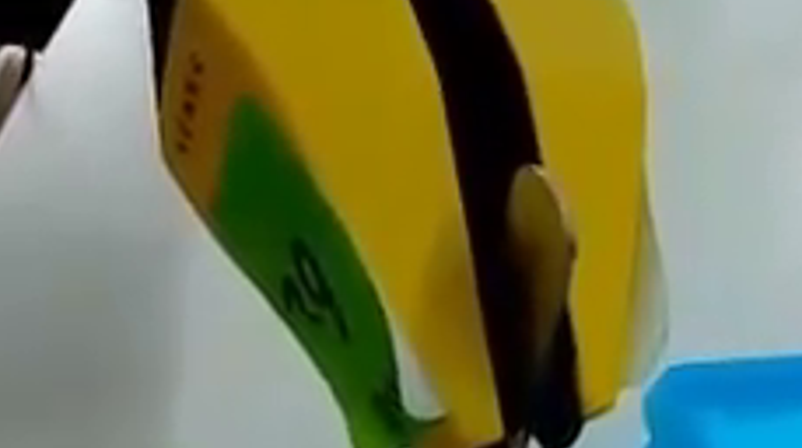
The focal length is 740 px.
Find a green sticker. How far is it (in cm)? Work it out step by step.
Pixel: (278, 222)
Opposite edges: (227, 148), (413, 437)
Size in pixels = sqrt((413 - 227)**2 + (437 - 148)**2) = 344 px
Actual size ~ 3.1 cm
Depth = focal length * actual size / size in pixels = 740 * 3.1 / 344 = 6.7 cm
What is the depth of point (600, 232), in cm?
6.7
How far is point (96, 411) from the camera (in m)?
0.17
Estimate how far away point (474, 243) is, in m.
0.06
